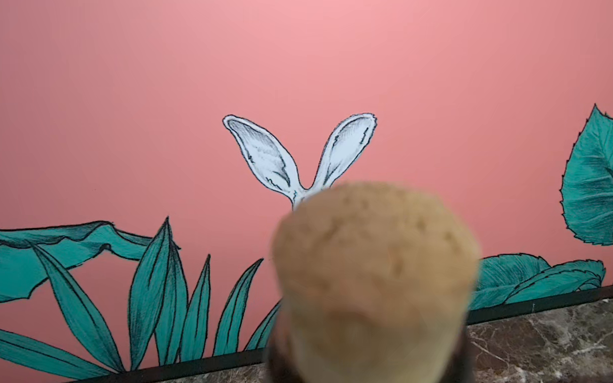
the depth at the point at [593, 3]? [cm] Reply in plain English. Measured from the camera, the point at [593, 3] is 32.3 centimetres away.
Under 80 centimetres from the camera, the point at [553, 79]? Yes.
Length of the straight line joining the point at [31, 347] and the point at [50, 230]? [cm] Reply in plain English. The distance of the point at [31, 347] from the point at [50, 230] is about 15.9 centimetres.
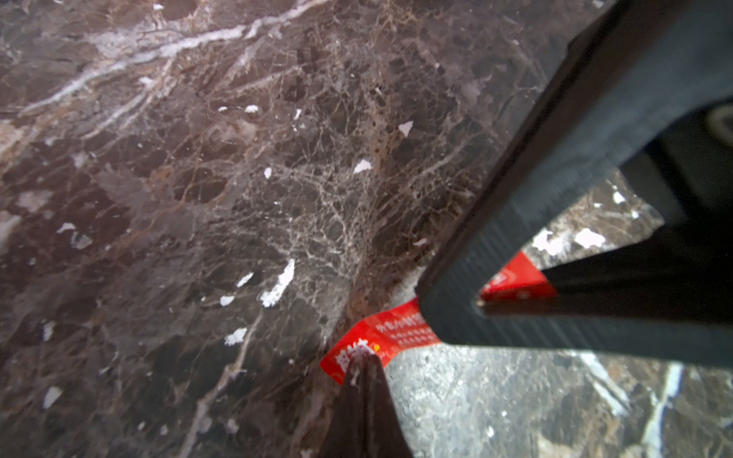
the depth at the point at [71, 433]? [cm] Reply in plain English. Measured from the camera, the point at [71, 433] is 8.3 centimetres away.
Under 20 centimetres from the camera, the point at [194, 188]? Yes.
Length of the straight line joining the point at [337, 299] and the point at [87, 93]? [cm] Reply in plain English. The distance of the point at [337, 299] from the point at [87, 93] is about 13.0 centimetres.
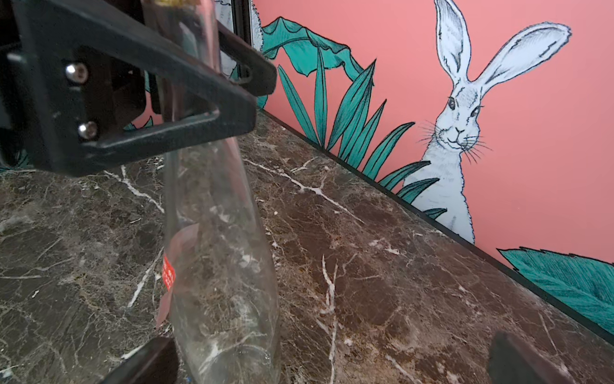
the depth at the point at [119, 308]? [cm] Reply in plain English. Measured from the camera, the point at [119, 308] is 36.8 centimetres away.
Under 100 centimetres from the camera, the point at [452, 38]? Yes.
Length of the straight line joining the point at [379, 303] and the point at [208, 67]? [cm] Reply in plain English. The distance of the point at [379, 303] from the point at [208, 67] is about 33.0 centimetres.
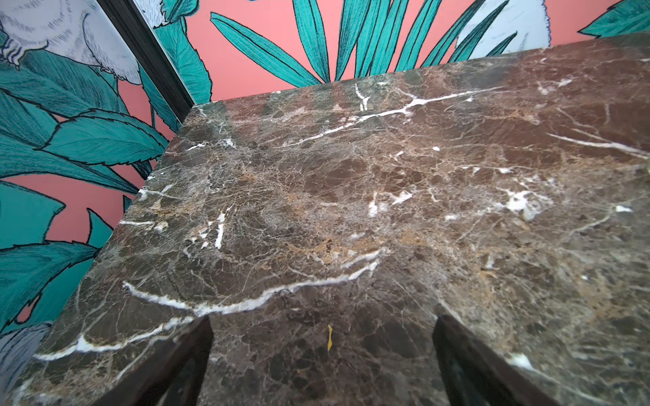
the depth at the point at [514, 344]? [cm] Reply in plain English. Measured from the camera, the point at [514, 344] is 13.3 centimetres away.
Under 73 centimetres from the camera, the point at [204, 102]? Yes.
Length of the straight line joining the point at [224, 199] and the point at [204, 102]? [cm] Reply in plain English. The distance of the point at [224, 199] from the point at [204, 102] is about 28.3 centimetres.
